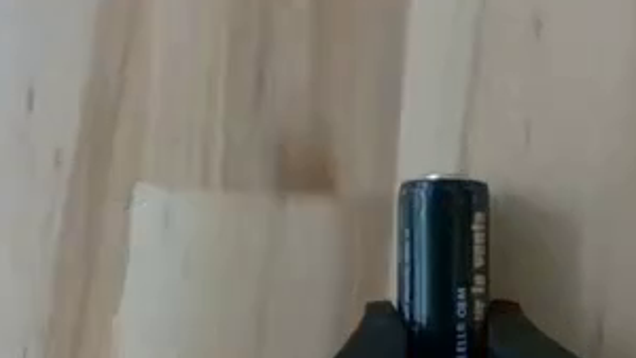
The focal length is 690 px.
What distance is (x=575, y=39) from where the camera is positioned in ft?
0.330

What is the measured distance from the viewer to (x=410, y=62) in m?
0.104

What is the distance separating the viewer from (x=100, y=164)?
111mm

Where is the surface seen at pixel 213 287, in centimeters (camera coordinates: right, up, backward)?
(-1.6, -1.7, -10.6)

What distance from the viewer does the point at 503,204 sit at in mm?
100

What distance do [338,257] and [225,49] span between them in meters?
0.036

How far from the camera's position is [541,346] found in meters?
0.085

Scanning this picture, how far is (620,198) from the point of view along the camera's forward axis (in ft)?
0.319

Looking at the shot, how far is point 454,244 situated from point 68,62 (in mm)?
67

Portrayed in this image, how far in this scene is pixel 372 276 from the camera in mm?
102

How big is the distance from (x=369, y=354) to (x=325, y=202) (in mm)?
27

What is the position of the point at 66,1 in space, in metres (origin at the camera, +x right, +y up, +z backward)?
(-0.039, 0.028, -0.114)

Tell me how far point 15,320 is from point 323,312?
4.9 centimetres

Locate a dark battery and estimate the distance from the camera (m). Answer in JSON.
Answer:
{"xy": [444, 280], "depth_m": 0.093}

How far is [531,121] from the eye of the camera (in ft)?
0.329
